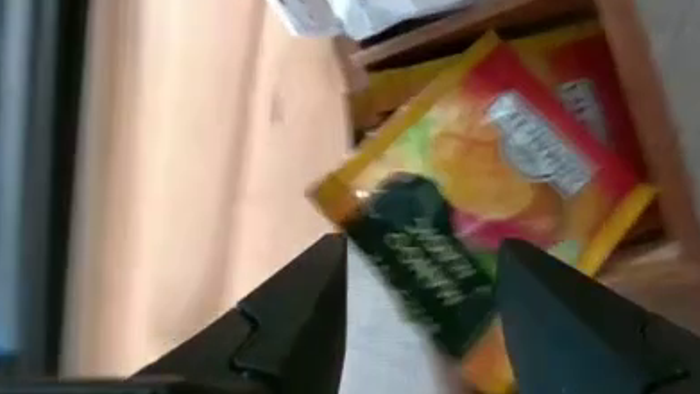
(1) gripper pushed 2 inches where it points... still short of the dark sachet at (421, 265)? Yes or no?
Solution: no
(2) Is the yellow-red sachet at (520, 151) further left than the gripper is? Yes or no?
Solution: no
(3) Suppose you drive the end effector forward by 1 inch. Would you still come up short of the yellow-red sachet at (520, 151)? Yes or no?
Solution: yes
